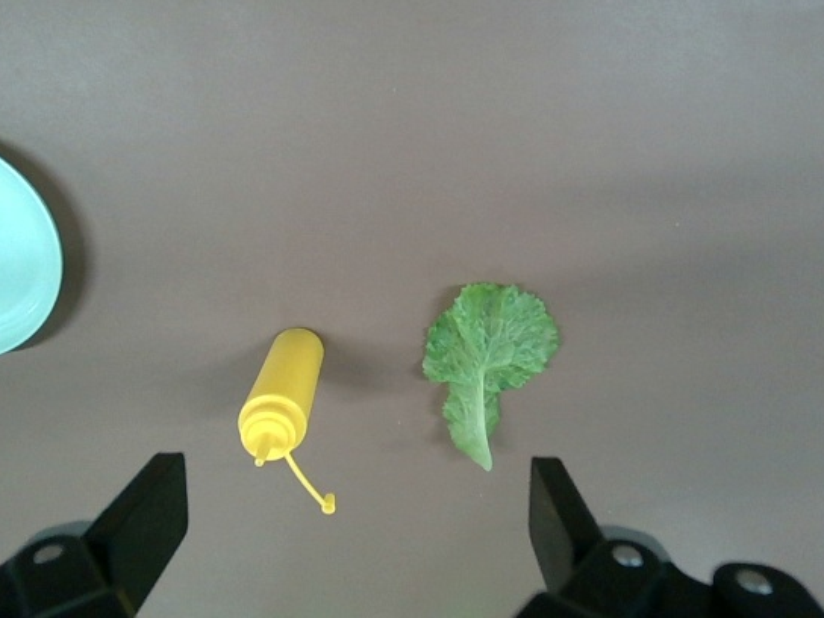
How far does the arm still need to advance before the fingertips are even with the ruffled green lettuce leaf at <491, 355> in m? Use a full sentence. Answer: The ruffled green lettuce leaf at <491, 355> lies ahead of the gripper tips, along the gripper axis, by 0.354 meters.
Which way is the ruffled green lettuce leaf at <491, 355> from the fingertips, left or right, and how far in m? Use a full sentence. Answer: I need to move sideways to line up with the ruffled green lettuce leaf at <491, 355>, and the move is 0.094 meters right.
